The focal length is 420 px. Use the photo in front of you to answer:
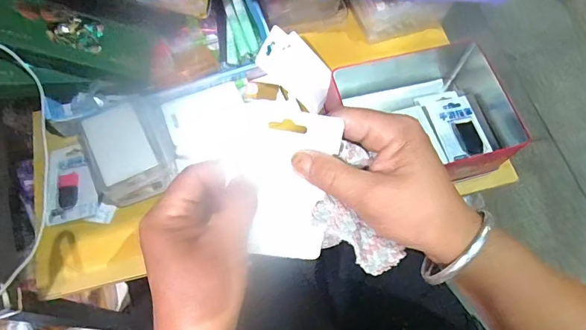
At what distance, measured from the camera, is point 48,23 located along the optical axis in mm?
485

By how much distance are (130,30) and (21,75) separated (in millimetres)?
138

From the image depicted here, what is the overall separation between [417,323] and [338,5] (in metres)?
0.46

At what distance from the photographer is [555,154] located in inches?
45.04

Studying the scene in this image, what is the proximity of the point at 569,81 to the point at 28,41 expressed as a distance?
134.9 centimetres

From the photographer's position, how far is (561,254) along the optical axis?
1078 mm

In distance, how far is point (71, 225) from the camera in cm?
49.6

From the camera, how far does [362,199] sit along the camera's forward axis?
0.820 feet

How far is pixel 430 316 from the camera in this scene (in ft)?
1.23

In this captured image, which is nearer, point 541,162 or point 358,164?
point 358,164

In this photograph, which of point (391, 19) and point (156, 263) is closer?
point (156, 263)

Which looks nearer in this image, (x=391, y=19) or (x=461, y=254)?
(x=461, y=254)

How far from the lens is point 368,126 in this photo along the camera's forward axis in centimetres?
25.7

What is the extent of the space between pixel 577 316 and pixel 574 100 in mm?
1190

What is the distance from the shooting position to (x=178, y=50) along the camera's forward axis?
568 mm

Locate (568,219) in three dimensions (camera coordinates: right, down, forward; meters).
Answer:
(0.721, 0.141, 1.091)

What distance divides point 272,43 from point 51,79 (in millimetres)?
270

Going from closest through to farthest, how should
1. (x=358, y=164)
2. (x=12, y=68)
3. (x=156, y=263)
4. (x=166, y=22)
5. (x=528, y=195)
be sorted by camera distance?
(x=156, y=263)
(x=358, y=164)
(x=12, y=68)
(x=166, y=22)
(x=528, y=195)

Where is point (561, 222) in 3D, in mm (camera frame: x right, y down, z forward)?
(704, 149, 1092)

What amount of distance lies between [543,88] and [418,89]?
61.2 cm

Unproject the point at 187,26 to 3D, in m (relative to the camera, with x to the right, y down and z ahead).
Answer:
(-0.145, -0.190, 0.572)

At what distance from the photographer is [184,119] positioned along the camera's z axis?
525mm

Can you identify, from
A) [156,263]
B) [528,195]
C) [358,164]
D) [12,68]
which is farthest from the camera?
[528,195]
